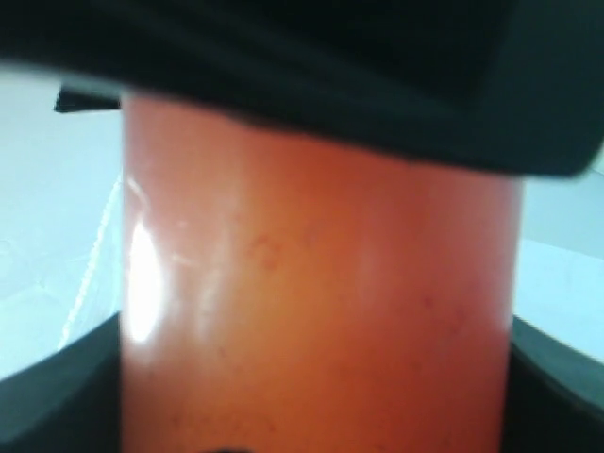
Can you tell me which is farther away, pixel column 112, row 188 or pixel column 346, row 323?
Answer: pixel column 112, row 188
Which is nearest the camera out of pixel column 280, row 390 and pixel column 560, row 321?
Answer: pixel column 280, row 390
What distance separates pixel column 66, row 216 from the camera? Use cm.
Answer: 44.5
